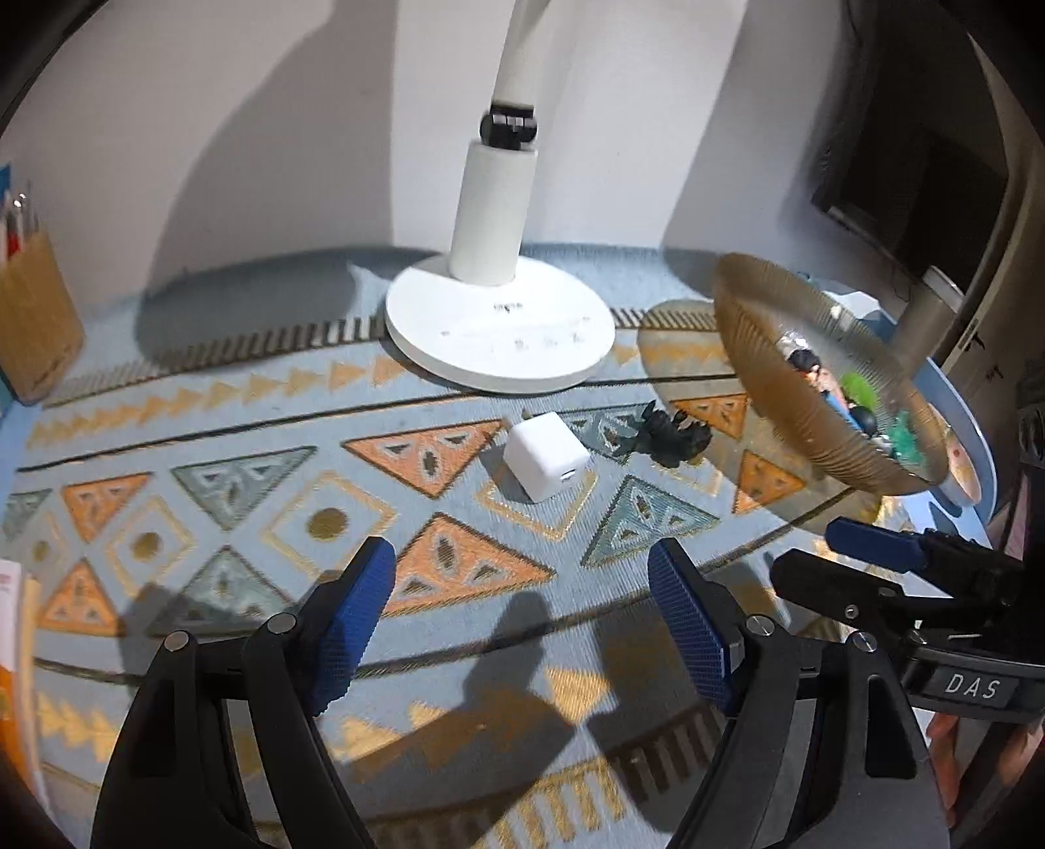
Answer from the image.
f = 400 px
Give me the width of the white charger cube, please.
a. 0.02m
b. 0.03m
b
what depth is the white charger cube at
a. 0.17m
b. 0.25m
a
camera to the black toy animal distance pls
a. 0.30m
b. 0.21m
b
